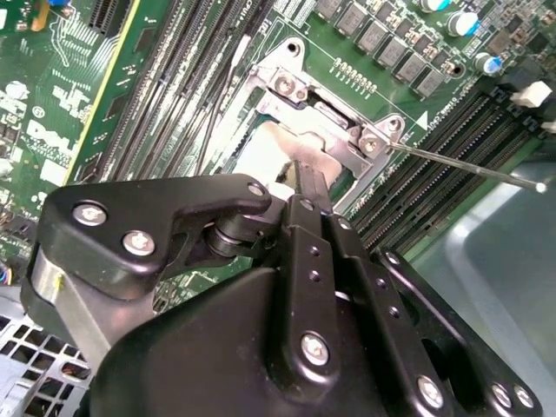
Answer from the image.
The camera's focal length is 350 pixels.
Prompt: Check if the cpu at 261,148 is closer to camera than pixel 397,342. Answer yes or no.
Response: no

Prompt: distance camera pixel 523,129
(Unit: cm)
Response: roughly 15.0 cm

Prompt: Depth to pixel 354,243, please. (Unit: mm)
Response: roughly 120 mm

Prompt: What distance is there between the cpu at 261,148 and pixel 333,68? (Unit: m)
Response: roughly 0.045 m

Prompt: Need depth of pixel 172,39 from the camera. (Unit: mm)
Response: roughly 138 mm

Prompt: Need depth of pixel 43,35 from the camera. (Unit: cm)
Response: roughly 14.1 cm

